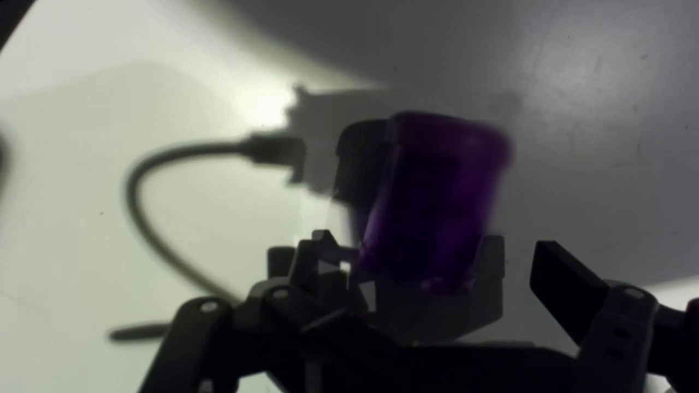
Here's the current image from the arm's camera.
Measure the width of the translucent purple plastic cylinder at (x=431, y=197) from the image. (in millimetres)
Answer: 40
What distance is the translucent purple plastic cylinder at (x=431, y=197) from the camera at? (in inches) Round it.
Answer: 5
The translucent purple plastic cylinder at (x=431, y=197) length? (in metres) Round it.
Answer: 0.06
